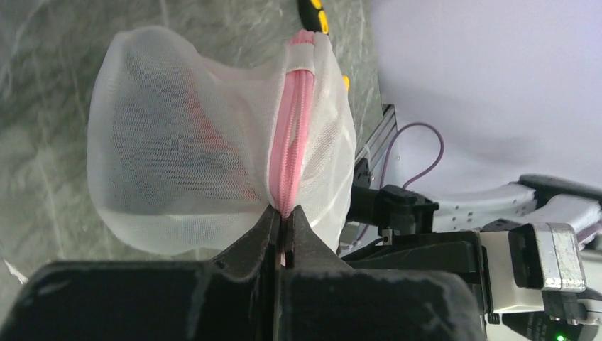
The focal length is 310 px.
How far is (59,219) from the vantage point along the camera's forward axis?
208 millimetres

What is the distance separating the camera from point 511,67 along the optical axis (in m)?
0.540

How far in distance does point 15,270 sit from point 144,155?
134mm

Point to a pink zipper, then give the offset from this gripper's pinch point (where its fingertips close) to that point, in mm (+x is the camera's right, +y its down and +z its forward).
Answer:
(292, 134), offset (3, -33, -20)

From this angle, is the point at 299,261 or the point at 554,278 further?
the point at 554,278

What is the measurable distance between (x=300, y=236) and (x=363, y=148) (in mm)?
527

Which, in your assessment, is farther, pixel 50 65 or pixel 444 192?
pixel 444 192

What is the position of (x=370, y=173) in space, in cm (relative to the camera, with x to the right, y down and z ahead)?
(14.4, 0.3, 62.5)

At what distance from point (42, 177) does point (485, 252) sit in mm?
321

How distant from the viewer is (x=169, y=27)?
254 mm

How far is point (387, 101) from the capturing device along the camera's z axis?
712 millimetres

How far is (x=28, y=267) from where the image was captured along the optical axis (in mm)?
197

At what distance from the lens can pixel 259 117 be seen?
0.433 ft

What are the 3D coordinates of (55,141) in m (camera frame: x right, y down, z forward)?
(-0.162, -0.021, 0.201)

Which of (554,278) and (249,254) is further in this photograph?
(554,278)

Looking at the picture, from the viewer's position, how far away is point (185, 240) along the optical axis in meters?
0.157

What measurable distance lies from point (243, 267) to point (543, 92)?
2.177 feet

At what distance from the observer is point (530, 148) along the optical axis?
606mm
